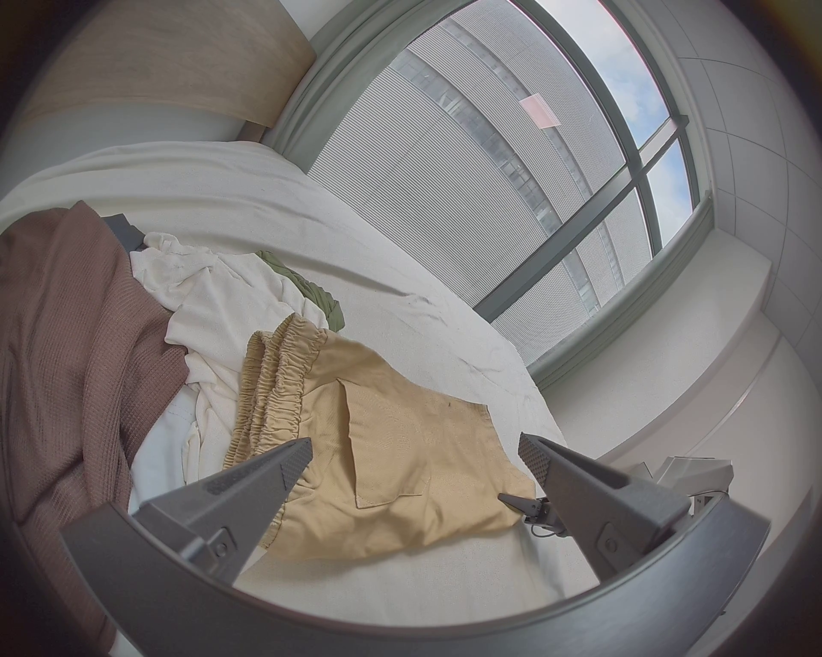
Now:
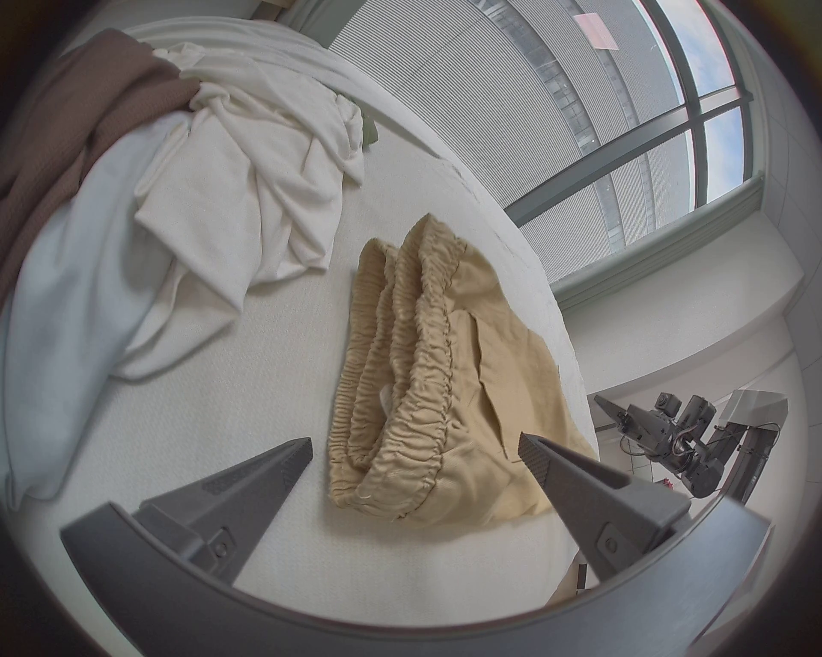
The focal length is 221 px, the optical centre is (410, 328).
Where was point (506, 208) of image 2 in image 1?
[483, 299]
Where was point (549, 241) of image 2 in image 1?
[529, 323]
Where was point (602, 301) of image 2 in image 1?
[588, 366]
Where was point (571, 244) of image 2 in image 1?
[548, 321]
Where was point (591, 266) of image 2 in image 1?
[571, 337]
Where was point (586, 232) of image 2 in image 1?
[560, 307]
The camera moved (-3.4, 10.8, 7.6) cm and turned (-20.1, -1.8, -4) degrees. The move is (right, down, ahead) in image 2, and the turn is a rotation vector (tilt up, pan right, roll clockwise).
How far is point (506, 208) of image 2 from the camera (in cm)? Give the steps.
In image 1: (483, 299)
Lens distortion: too large to triangulate
Depth by eye ≈ 124.7 cm
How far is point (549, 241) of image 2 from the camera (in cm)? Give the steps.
In image 1: (529, 323)
Lens distortion: too large to triangulate
Depth by eye ≈ 130.8 cm
